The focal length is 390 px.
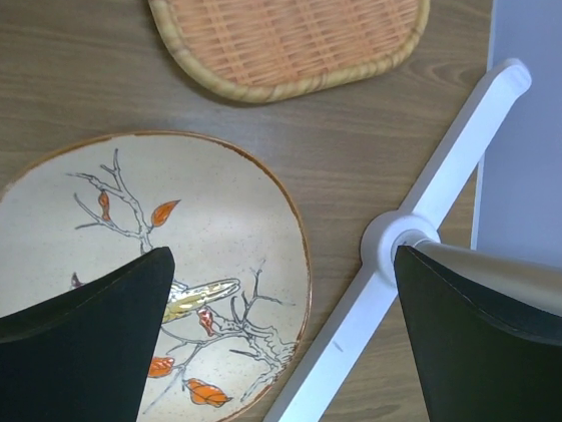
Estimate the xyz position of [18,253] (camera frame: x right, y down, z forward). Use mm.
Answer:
(-147, 24, 225)

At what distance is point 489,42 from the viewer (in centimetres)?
33.3

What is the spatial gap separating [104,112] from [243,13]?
11.0 centimetres

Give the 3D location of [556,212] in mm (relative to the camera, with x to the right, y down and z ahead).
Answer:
(239, 1, 328)

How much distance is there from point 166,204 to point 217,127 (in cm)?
6.2

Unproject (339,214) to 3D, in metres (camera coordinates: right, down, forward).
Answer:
(0.045, 0.002, 0.302)

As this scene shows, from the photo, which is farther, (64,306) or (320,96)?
(320,96)

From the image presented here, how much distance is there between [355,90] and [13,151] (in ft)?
0.754

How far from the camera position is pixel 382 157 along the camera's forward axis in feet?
1.016

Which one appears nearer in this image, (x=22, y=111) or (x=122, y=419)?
(x=122, y=419)

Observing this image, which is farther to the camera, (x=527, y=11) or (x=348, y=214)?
(x=527, y=11)

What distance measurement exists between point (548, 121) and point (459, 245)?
0.134 meters

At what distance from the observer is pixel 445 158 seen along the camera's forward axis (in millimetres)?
306

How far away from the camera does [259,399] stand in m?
0.268

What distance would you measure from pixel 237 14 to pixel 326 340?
0.236m

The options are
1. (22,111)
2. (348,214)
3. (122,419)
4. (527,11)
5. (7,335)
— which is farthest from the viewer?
(527,11)

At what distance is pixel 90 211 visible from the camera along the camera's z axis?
23.9 centimetres

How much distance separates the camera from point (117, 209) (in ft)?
0.800

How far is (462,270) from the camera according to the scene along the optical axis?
0.226 meters

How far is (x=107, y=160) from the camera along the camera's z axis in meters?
0.233

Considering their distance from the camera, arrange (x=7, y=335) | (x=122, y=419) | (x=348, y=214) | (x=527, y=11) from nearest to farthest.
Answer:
(x=7, y=335), (x=122, y=419), (x=348, y=214), (x=527, y=11)

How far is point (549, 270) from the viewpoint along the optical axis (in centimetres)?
17.8

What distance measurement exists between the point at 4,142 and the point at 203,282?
143 millimetres
